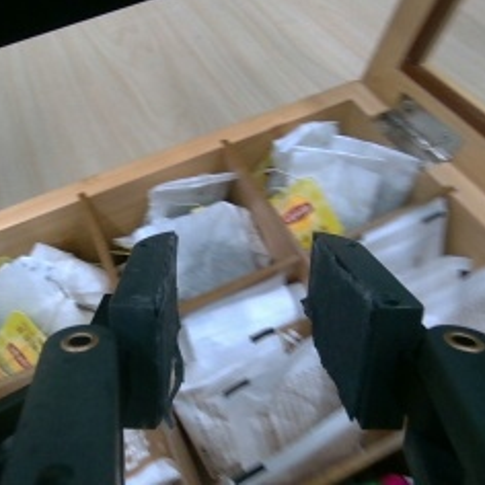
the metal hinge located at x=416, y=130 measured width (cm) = 2
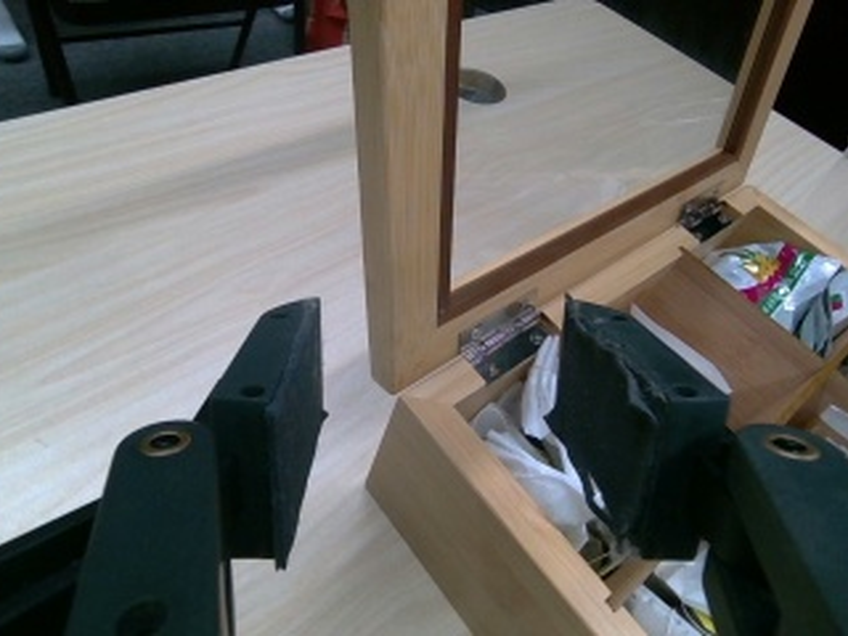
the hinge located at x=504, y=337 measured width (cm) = 2
